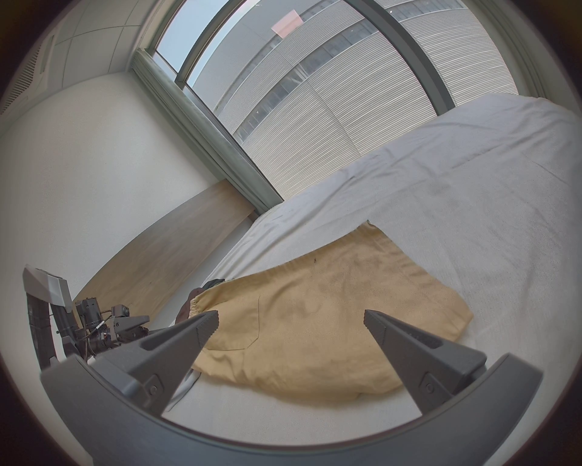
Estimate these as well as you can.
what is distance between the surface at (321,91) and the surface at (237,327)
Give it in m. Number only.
1.208
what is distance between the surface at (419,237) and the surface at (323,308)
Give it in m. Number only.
0.174
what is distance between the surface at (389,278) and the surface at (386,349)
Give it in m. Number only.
0.137
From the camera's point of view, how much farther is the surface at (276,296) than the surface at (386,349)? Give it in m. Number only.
0.230
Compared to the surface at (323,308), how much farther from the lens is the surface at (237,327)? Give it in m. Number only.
0.064
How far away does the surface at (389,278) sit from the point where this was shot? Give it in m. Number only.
0.175
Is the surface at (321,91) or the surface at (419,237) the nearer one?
surface at (419,237)
